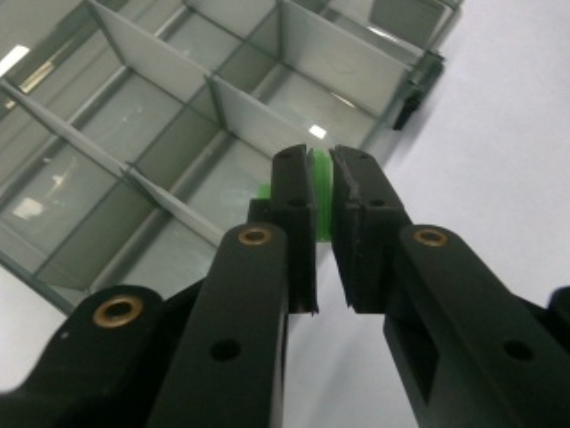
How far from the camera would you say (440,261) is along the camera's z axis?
0.072 metres

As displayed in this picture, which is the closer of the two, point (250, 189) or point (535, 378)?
point (535, 378)

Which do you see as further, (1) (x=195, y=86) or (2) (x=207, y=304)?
(1) (x=195, y=86)

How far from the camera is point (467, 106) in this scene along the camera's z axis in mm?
197

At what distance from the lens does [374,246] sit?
0.086 metres

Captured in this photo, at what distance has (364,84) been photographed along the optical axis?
178mm

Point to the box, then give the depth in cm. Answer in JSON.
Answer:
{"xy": [141, 61], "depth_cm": 18.0}

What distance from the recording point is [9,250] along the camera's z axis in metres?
0.169

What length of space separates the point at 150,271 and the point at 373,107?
5.06 inches

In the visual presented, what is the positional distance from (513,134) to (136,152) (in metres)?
0.188

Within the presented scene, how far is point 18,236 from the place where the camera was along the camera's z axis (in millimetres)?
171

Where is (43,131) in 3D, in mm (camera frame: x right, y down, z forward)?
(-114, -39, 186)

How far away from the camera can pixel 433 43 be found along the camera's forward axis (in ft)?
0.523

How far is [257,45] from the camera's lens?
0.167 metres

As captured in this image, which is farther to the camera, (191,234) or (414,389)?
(191,234)

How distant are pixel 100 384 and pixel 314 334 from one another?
0.119 metres

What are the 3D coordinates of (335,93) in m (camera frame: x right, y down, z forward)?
(0.026, -0.061, 0.196)
